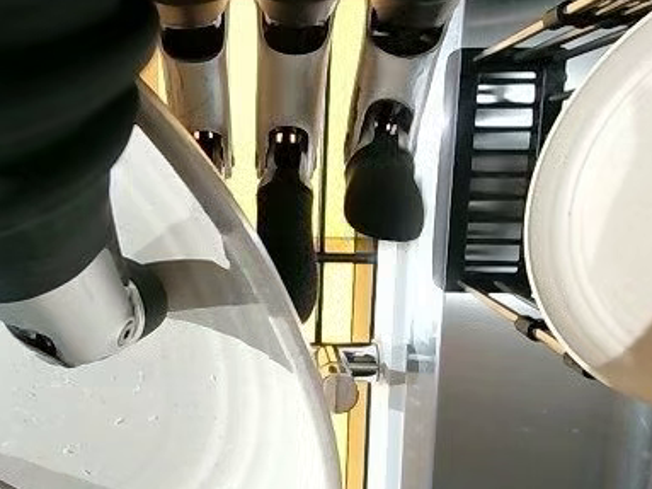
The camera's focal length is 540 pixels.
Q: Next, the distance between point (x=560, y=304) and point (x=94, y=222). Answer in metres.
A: My estimate is 0.301 m.
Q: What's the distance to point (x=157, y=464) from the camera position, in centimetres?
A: 15.4 cm or so.
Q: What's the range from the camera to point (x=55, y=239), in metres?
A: Approximately 0.061 m.
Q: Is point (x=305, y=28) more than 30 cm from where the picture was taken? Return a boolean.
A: false
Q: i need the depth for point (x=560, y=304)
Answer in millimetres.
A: About 323 mm.
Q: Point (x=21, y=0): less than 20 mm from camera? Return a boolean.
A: false
